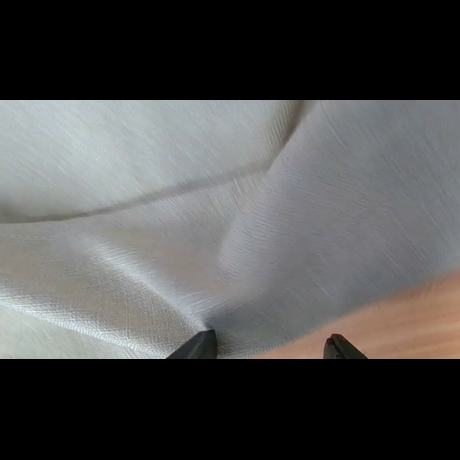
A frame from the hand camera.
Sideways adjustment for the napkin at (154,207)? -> 4.9 centimetres left.
